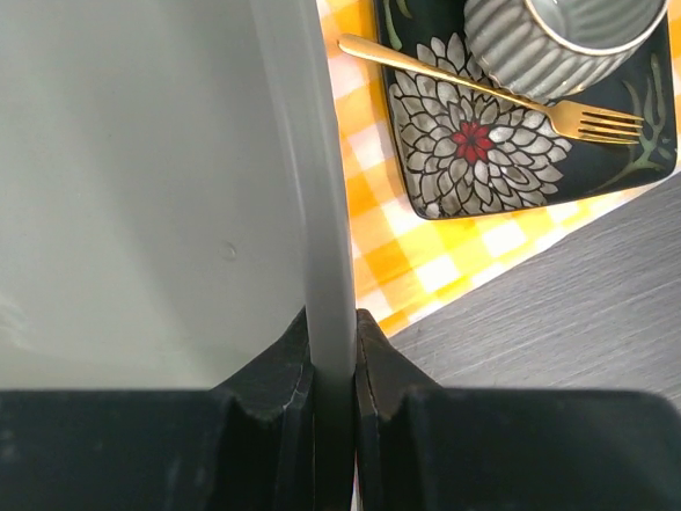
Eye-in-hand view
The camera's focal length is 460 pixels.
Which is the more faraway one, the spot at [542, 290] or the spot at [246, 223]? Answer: The spot at [542, 290]
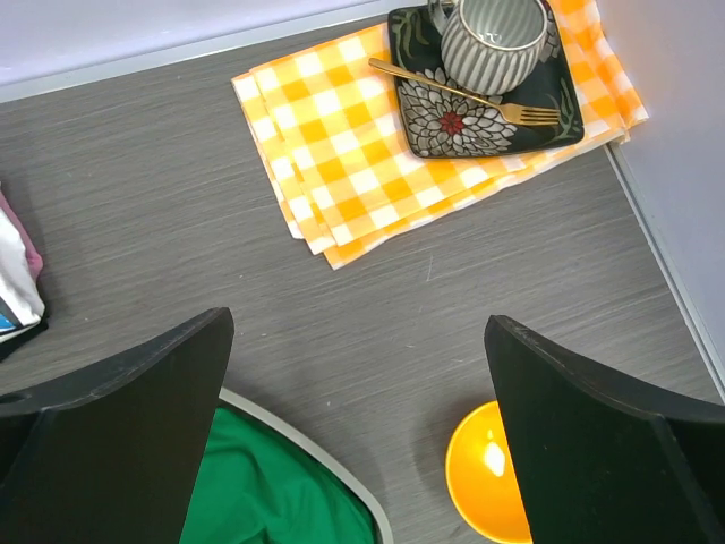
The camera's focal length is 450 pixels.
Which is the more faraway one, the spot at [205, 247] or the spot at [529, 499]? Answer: The spot at [205, 247]
